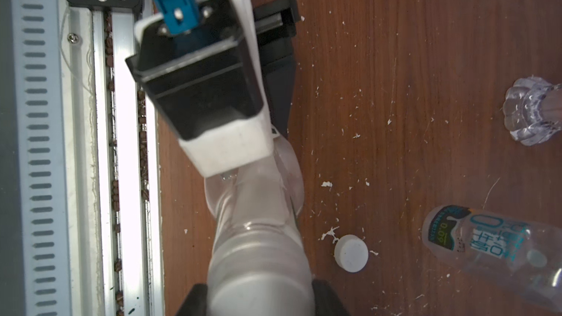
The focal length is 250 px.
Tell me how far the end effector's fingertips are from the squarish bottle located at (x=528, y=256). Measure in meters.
0.292

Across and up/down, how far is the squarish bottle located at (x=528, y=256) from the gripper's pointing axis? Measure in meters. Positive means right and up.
[0.256, -0.092]

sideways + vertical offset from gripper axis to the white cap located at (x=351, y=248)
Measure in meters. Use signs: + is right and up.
[0.126, -0.149]

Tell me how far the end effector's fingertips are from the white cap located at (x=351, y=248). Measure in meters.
0.257

